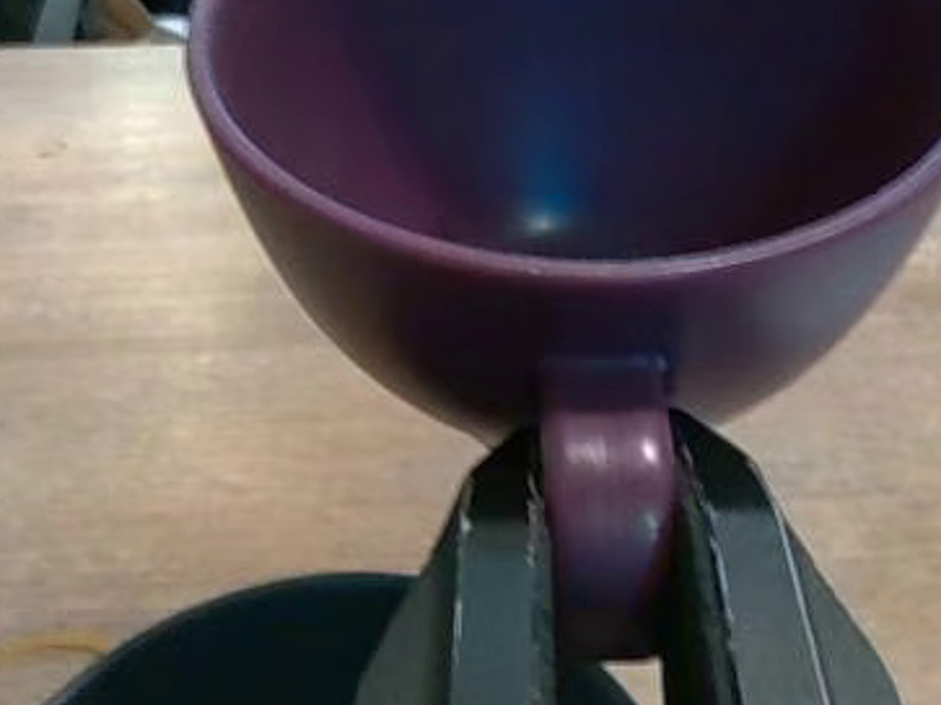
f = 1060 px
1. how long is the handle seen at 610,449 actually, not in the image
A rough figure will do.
about 1 inch
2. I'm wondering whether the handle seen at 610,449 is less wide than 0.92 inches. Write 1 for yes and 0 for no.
1
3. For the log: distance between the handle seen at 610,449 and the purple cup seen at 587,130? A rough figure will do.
about 4 inches
